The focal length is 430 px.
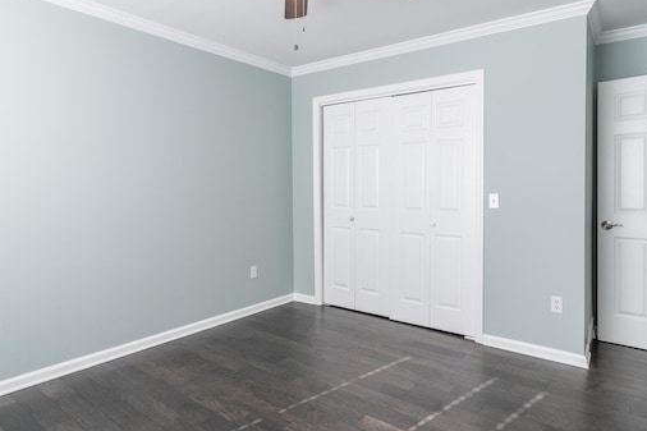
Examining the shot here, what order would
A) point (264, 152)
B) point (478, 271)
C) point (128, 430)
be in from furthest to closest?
1. point (264, 152)
2. point (478, 271)
3. point (128, 430)

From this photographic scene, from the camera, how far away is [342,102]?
4.26 m

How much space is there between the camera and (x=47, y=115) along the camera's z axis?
2681 mm

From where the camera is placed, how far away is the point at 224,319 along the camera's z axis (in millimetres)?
3861

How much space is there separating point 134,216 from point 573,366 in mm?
3284

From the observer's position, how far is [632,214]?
334 centimetres

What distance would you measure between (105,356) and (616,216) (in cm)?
395

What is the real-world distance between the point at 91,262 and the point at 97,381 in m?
0.78

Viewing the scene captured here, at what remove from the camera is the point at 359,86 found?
13.4 ft

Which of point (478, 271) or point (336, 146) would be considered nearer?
point (478, 271)

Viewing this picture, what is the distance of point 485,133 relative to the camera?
3.40 m

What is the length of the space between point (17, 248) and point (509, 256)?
3.36m

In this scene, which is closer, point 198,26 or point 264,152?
point 198,26

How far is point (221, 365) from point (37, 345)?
1.16 m

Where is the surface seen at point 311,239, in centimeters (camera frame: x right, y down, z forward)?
(-13, 25, 449)

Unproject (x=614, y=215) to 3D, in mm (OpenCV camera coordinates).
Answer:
(2239, -1, 3427)

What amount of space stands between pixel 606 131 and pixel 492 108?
0.90 metres

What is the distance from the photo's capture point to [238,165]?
398 centimetres

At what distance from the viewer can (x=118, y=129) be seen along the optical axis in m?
3.05

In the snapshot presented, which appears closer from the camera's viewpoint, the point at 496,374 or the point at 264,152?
the point at 496,374

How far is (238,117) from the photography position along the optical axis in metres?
3.97

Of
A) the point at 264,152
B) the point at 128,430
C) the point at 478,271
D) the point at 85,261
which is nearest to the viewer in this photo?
the point at 128,430

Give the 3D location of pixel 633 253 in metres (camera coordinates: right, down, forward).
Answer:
(2.33, 0.29, 3.35)
